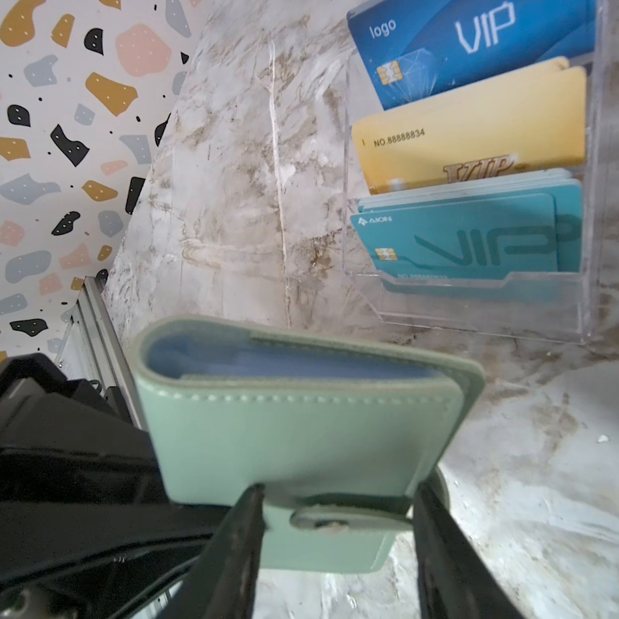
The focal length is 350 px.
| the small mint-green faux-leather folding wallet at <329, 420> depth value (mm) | 75 |
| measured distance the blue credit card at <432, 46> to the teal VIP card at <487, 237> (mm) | 79 |
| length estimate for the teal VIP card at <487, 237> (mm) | 83 |
